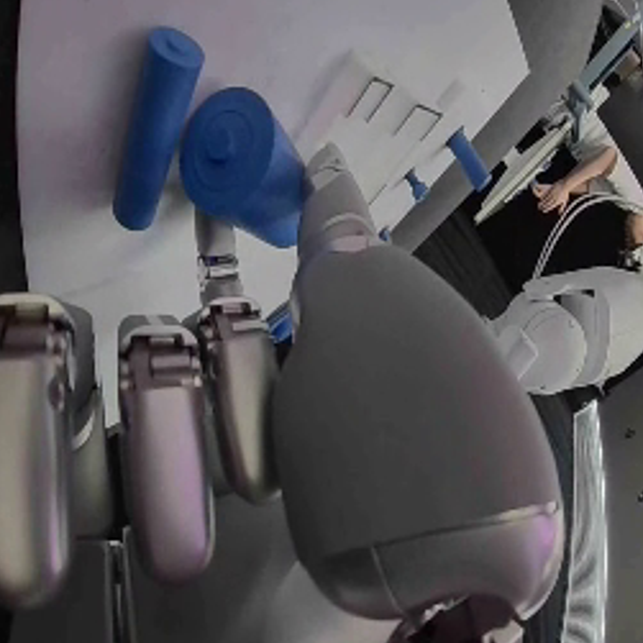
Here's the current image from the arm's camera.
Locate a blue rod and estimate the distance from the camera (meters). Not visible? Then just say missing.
(157, 126), 0.075 m
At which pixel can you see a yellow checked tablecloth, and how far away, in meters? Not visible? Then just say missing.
missing
